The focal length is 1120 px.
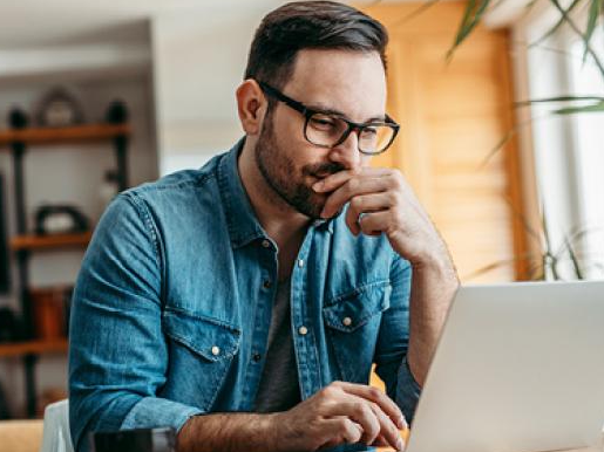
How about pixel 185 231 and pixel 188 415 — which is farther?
pixel 185 231

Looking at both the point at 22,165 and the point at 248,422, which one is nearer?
the point at 248,422

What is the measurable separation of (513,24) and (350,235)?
3901 mm

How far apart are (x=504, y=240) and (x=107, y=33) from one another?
2.20 meters

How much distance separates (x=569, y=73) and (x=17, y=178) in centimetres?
302

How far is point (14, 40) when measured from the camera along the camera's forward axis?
18.4ft

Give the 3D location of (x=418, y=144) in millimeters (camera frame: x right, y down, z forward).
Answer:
(534, -376, 5243)

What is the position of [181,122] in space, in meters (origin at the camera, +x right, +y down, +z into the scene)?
(-0.57, -0.49, 5.26)

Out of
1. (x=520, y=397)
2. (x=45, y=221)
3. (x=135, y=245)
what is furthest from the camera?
(x=45, y=221)

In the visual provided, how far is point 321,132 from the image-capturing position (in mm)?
1557

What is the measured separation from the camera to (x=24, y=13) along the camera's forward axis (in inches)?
203

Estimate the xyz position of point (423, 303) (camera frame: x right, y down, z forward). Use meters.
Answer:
(0.16, 0.10, 1.49)

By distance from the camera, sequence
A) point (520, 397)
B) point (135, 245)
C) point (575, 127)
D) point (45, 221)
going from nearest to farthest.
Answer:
1. point (520, 397)
2. point (135, 245)
3. point (575, 127)
4. point (45, 221)

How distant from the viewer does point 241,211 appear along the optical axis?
161 cm

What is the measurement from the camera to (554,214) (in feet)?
16.5

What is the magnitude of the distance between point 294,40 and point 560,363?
0.63 meters

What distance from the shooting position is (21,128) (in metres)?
6.06

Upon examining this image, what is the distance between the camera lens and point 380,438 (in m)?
1.23

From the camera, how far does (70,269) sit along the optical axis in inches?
247

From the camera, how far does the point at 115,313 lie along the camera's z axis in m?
1.40

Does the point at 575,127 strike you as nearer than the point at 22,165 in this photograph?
Yes

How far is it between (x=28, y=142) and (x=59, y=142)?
17cm

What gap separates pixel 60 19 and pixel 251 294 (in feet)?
13.2
